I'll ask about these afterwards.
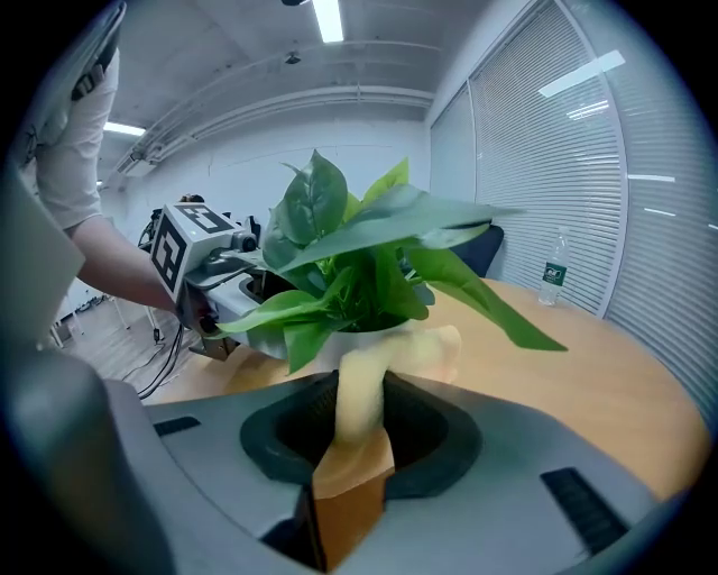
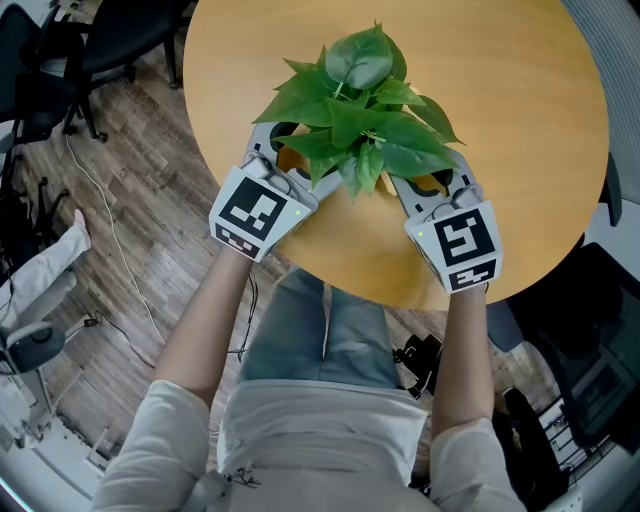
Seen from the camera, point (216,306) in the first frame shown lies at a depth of 11 cm.
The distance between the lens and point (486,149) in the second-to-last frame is 94 cm.
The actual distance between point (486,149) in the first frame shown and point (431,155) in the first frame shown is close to 135 cm.
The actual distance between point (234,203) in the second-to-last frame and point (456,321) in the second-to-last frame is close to 355 cm.
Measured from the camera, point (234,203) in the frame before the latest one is 240 cm away.
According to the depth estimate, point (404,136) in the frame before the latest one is 204 cm from the camera.
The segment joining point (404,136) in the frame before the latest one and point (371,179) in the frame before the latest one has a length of 88 cm.
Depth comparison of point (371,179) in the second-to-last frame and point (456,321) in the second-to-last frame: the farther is point (371,179) in the second-to-last frame.
